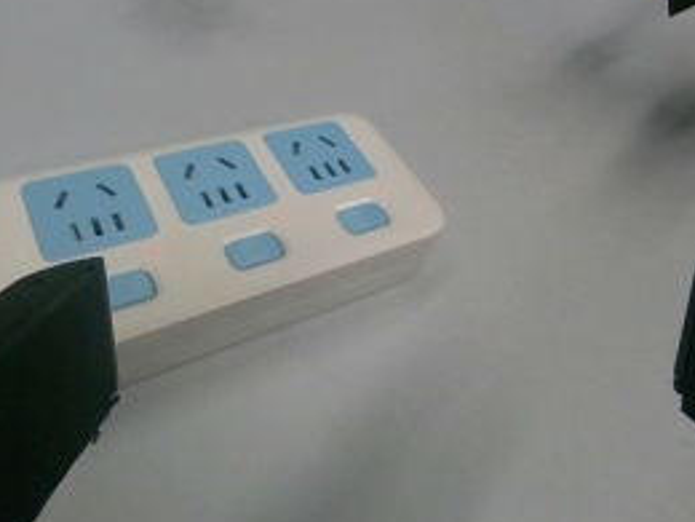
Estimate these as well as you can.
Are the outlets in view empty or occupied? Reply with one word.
Empty
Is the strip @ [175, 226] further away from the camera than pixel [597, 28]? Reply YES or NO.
NO
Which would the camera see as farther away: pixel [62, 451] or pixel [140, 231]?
Pixel [140, 231] is the more distant one.
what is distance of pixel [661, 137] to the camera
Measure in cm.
About 33.6 cm.
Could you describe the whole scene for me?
A white power strip with blue socket panels and matching blue switches lies on a plain, pale grey surface. Dark gripper parts come in from the left and right edges, and the one on the left covers part of the strip. Some blurry dark shadows show toward the upper right.
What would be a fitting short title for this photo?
Power strip on a grey surface
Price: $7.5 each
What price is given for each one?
The price given is $7.5 each.
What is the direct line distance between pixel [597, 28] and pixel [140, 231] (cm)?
About 37.8 cm.
